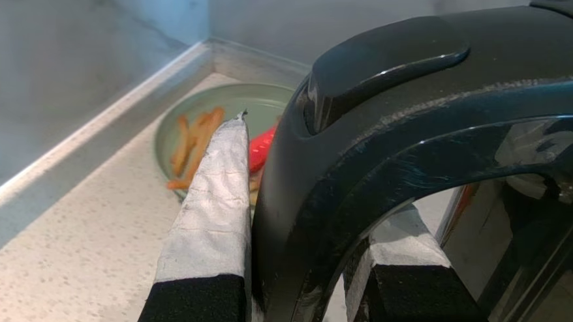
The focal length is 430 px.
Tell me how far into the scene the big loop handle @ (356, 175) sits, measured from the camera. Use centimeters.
Somewhere near 7.8 cm.
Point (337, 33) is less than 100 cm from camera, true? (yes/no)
Yes.
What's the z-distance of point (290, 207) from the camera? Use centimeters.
The camera is 8.7 cm from point (290, 207).
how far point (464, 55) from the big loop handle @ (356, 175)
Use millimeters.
The distance is about 29 mm.
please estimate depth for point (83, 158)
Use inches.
Roughly 15.9 in from the viewpoint.
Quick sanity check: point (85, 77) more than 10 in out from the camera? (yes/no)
Yes.
